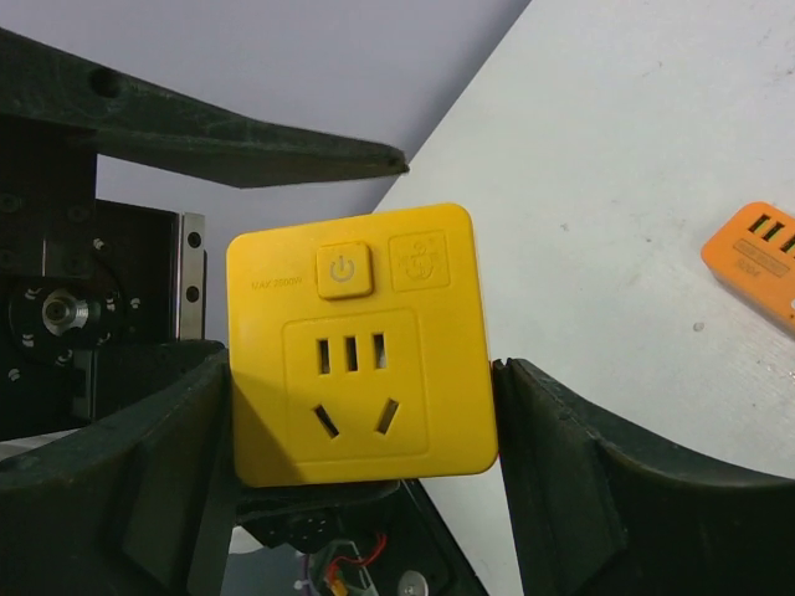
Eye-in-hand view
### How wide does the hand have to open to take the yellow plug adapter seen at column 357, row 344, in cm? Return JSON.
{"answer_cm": 5.7}

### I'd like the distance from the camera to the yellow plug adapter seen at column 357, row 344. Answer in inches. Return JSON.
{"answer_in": 4.6}

